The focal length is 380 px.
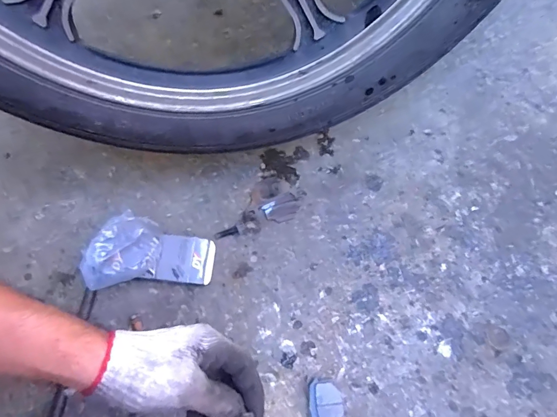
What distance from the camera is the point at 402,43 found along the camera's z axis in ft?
1.173

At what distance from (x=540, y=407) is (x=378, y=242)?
246 millimetres

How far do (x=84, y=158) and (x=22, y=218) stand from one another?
0.367ft

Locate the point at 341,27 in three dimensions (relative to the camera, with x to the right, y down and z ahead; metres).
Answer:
(0.059, -0.172, 0.365)

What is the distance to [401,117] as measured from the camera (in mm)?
539

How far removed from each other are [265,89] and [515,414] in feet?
1.443

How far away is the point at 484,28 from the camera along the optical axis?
1.906 feet

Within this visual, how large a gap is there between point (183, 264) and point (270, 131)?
0.190 meters

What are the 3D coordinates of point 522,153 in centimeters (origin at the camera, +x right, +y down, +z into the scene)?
(32.6, -7.4, 51.4)

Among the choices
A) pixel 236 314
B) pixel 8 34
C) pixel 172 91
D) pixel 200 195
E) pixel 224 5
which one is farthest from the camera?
pixel 224 5

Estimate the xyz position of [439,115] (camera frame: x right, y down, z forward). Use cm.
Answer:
(22.5, -13.0, 53.7)

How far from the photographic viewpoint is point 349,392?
16.91 inches

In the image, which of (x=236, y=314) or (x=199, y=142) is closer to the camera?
(x=199, y=142)

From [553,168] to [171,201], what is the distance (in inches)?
19.98

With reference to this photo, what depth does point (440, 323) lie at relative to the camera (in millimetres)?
450

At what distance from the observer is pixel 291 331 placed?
1.487 feet

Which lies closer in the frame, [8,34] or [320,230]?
[8,34]

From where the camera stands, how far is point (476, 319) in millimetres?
452

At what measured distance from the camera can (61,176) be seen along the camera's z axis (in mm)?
533

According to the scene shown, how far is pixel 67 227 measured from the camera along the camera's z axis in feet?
1.668

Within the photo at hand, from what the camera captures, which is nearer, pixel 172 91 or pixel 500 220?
pixel 172 91

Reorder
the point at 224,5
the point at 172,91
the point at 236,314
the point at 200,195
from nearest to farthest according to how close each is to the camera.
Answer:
the point at 172,91 < the point at 236,314 < the point at 200,195 < the point at 224,5

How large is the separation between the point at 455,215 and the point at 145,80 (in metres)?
0.398
